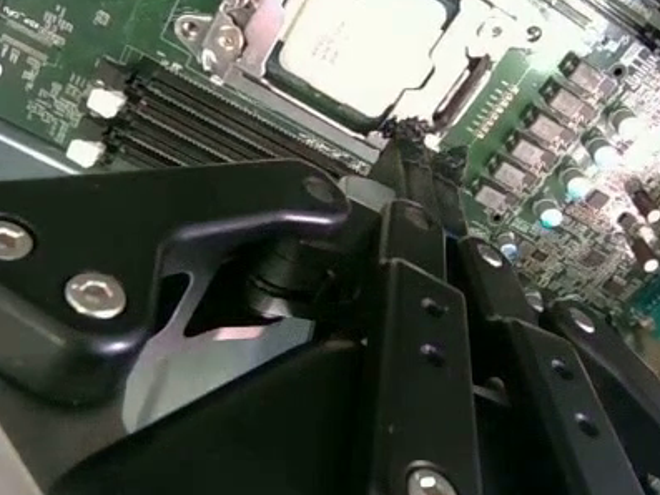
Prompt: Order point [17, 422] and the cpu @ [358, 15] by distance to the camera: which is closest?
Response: point [17, 422]

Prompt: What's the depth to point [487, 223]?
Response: 24.3 cm

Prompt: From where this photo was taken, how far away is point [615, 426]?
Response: 10.1 cm

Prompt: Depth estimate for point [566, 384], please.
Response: 8.8 cm

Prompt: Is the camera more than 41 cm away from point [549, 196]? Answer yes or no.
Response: no

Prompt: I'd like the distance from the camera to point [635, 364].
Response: 11.1 cm

